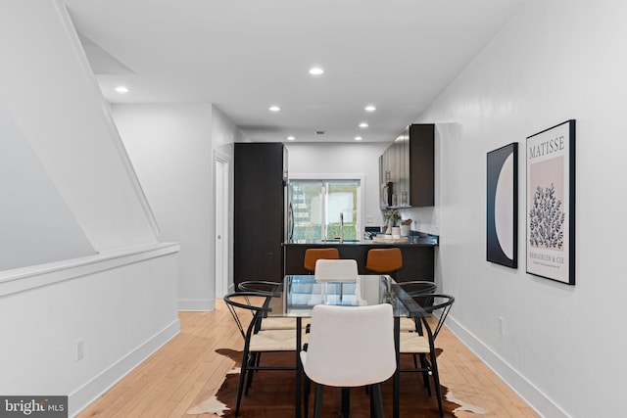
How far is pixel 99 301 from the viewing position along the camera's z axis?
130 inches

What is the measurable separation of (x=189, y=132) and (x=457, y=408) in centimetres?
449

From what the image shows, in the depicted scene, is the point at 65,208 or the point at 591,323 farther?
the point at 65,208

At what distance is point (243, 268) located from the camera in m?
7.20

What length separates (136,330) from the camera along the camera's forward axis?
13.0 ft

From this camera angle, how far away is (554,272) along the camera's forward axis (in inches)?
110

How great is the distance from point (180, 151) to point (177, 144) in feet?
0.32

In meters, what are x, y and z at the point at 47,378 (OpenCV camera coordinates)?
(-1.48, 0.95, 2.69)

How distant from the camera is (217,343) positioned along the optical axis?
468 cm

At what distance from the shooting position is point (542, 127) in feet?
9.88

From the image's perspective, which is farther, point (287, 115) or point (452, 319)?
point (287, 115)

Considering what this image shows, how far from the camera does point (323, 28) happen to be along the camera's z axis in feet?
12.0

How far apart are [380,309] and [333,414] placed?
1120 millimetres

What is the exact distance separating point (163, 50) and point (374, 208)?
237 inches

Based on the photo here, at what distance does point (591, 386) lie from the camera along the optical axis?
244cm

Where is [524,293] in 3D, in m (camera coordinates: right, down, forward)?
(1.43, 0.57, 3.25)

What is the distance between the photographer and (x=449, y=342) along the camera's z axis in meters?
4.73

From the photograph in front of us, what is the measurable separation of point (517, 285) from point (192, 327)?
3455 mm

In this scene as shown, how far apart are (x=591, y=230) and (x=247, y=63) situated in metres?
3.23

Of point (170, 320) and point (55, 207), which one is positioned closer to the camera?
point (55, 207)

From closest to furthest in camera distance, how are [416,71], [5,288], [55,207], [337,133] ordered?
[5,288] → [55,207] → [416,71] → [337,133]

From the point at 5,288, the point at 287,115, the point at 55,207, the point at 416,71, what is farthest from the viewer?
the point at 287,115

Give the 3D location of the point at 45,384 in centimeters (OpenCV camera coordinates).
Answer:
(-149, 97, 267)
